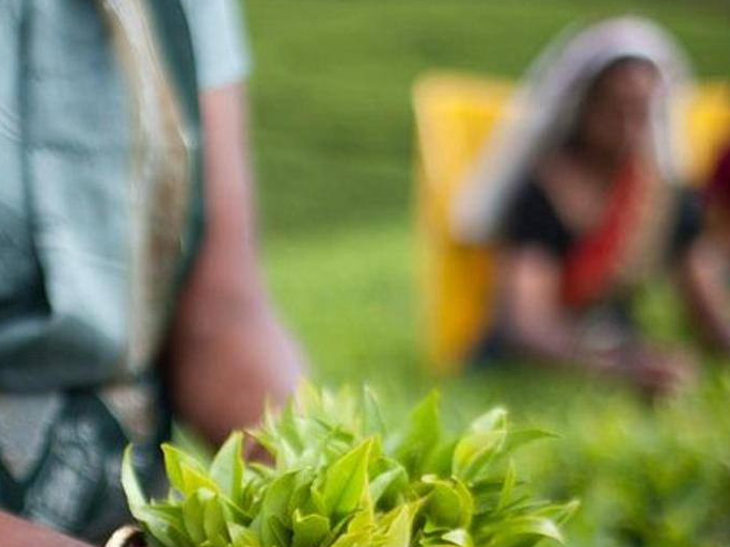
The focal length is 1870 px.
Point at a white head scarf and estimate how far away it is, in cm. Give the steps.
Pixel: (559, 114)
Edge pixels: (453, 206), (670, 37)
Size in the image = √((670 - 453)² + (206 - 37)²) = 275 px
Real size ≈ 52.8 cm
Distance from the camera = focal length × real size / size in the image = 1870 × 52.8 / 275 = 359.0 cm
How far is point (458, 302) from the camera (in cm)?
370.0
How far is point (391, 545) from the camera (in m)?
1.758
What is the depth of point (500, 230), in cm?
357.0
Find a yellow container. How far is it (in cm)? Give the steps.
Pixel: (448, 165)
Edge pixels: (417, 250), (728, 83)
Size in the image = √((728 - 417)² + (250 - 83)²) = 353 px
Real size ≈ 71.5 cm
Distance from the camera = focal length × real size / size in the image = 1870 × 71.5 / 353 = 378.8 cm
